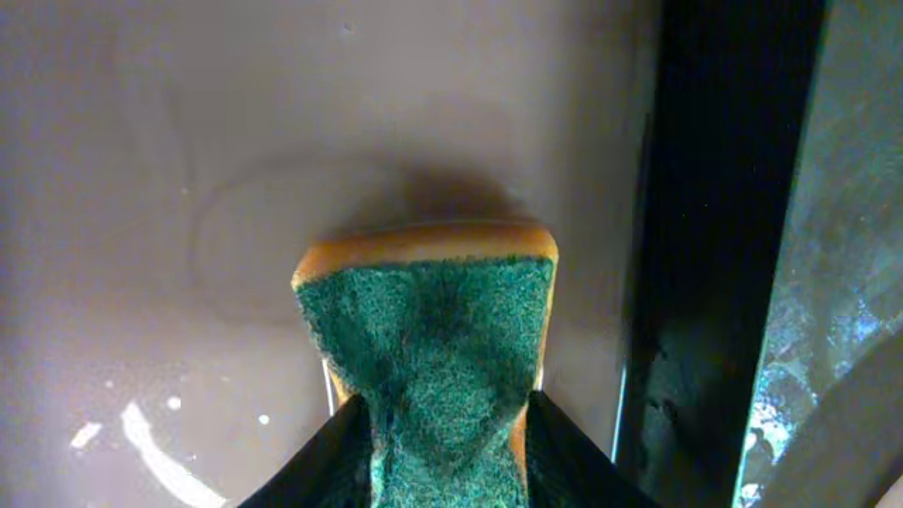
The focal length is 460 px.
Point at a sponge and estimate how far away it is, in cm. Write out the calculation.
Pixel: (425, 297)
Opposite edges: (329, 364), (539, 364)
Span in the image = 539 - 329 = 210 px
Actual span ≈ 4.3 cm
Distance from the camera = focal length × actual span / span in the image = 460 × 4.3 / 210 = 9.4 cm
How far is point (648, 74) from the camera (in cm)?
10.4
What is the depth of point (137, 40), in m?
0.10
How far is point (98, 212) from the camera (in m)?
0.11
